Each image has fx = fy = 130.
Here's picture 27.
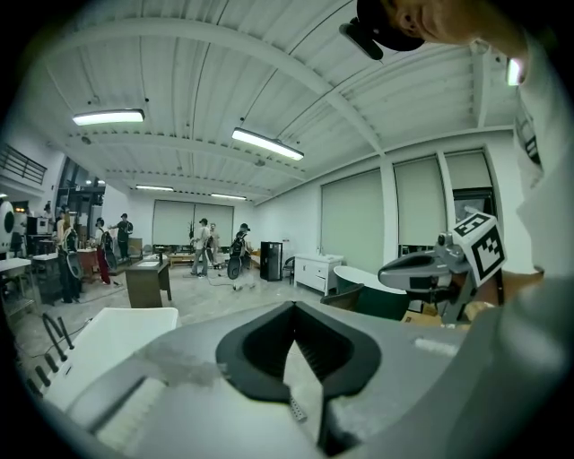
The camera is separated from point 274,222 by four hundred sixty-one centimetres.
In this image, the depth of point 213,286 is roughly two hundred seventy-four centimetres.
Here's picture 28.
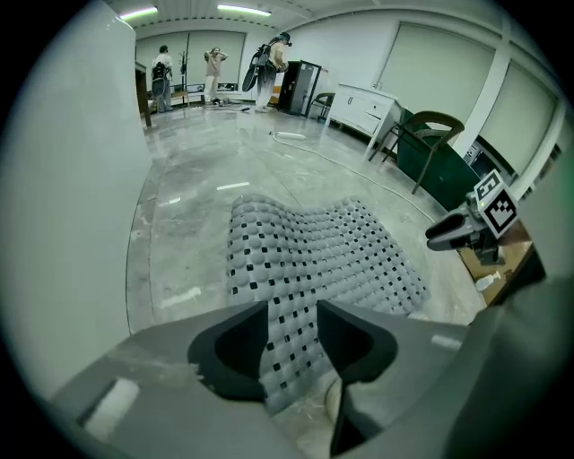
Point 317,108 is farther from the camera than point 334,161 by one hundred thirty-nine centimetres.
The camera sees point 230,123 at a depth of ninety-five centimetres.
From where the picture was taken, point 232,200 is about thirty-five centimetres away.
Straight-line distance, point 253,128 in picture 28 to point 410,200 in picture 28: one hundred twenty-two centimetres.
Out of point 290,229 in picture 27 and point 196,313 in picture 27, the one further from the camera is point 290,229 in picture 27.
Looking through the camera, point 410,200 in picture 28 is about sixty-seven centimetres away.
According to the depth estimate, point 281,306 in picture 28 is seventeen centimetres from the camera.
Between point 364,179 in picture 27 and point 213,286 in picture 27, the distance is three hundred ninety-eight centimetres.
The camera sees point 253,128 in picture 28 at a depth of eighty-eight centimetres.
